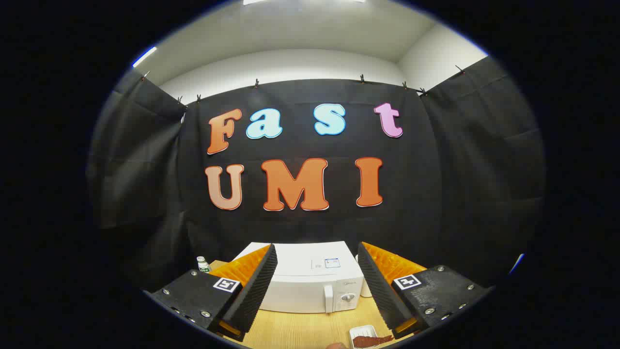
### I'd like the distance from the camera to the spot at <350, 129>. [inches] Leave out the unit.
32.0

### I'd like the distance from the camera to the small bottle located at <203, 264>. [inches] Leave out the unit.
17.3

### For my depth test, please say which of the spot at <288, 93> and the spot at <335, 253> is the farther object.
spot at <288, 93>

